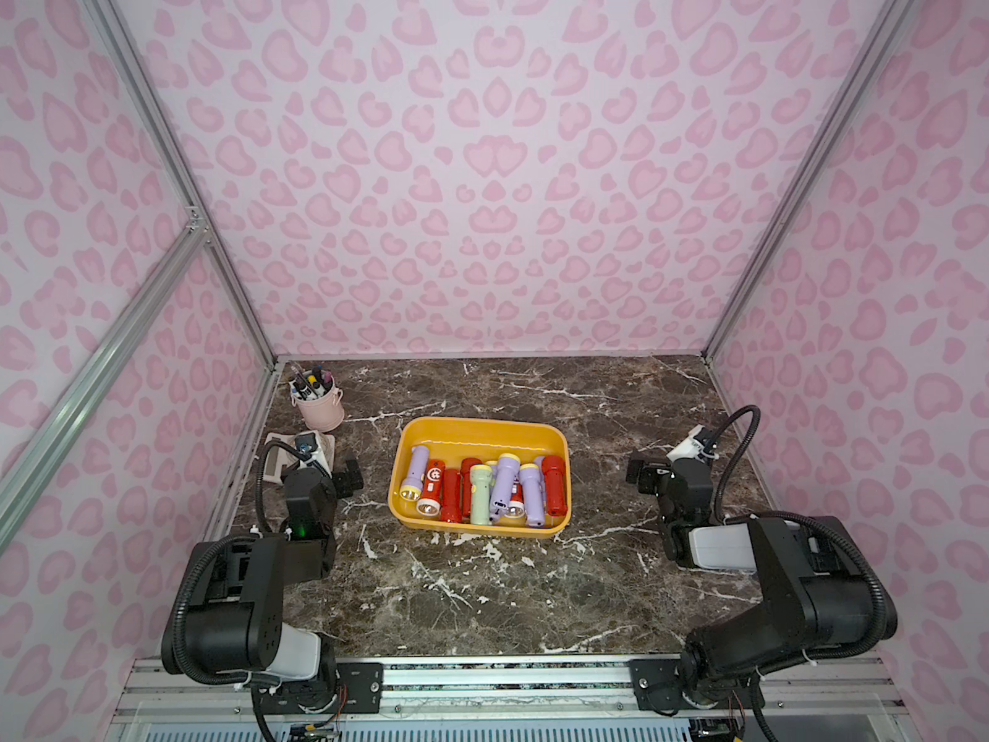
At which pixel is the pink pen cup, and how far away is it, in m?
(322, 413), 1.055 m
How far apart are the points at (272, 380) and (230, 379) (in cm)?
12.7
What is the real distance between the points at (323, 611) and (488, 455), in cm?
43.9
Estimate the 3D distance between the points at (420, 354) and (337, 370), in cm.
22.3
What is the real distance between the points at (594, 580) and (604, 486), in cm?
20.3
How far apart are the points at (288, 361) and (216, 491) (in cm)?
37.6
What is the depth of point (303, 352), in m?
1.266
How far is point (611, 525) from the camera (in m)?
0.932
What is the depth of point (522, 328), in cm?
121.1
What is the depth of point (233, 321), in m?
1.116
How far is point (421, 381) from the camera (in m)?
1.183
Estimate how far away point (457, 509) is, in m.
0.924
